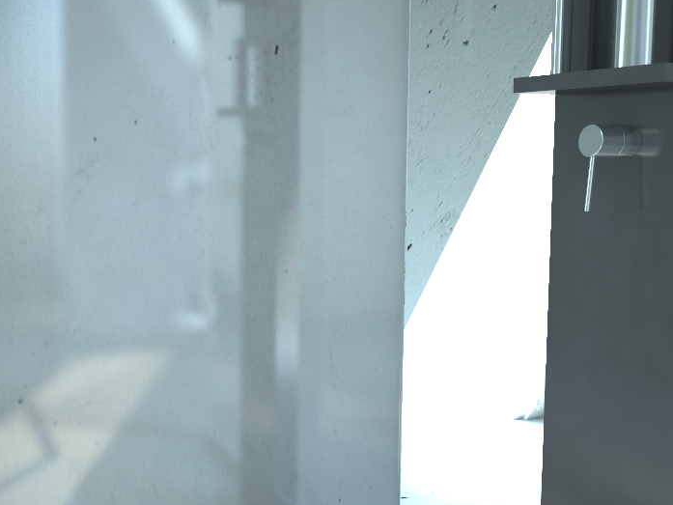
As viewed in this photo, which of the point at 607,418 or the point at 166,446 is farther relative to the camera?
the point at 166,446

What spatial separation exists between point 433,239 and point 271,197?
1.00 ft

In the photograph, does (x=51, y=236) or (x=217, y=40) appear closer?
(x=51, y=236)

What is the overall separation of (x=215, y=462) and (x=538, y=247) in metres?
0.69

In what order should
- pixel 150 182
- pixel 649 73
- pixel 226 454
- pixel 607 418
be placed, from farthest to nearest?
pixel 226 454 > pixel 150 182 > pixel 607 418 > pixel 649 73

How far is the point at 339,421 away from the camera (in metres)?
1.65

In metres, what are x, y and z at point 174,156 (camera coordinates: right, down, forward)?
(-0.28, -0.16, 1.44)

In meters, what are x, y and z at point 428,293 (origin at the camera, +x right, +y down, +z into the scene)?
(0.17, 0.07, 1.60)

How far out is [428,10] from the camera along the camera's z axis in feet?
5.09

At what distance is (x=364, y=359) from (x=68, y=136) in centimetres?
70

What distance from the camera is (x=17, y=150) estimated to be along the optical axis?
1.32 meters

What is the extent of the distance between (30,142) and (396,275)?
2.38 feet

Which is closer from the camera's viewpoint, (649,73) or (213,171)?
(649,73)

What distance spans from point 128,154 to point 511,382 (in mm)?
726

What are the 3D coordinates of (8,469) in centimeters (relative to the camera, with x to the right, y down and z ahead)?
(-54, 36, 138)

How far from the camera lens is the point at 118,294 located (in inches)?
56.2

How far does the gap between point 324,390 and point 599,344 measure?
63cm

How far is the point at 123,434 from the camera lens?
146 cm

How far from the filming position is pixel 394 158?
64.4 inches

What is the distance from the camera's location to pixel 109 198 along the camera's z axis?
1400 millimetres

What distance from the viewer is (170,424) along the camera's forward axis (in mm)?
1497

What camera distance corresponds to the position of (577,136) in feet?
3.76

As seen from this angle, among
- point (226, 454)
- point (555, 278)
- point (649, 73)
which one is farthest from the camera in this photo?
point (226, 454)
